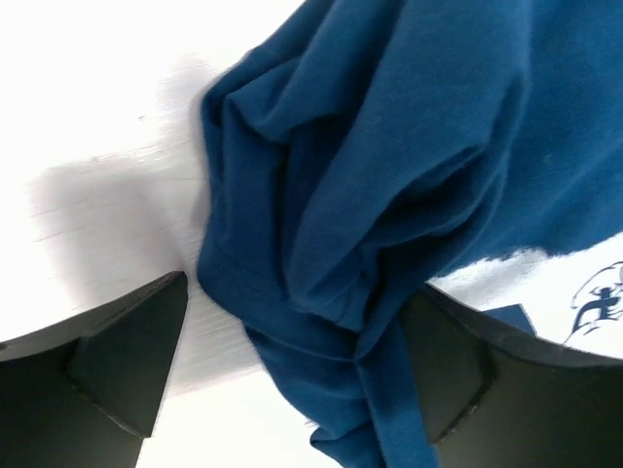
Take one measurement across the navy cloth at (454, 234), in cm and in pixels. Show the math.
True span ≈ 15.9 cm
Endpoints: (206, 234), (614, 234)
Span in the image = 614 - 206 = 408 px
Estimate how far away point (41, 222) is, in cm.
12.5
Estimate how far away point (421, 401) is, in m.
0.12
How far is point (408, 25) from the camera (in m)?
0.09
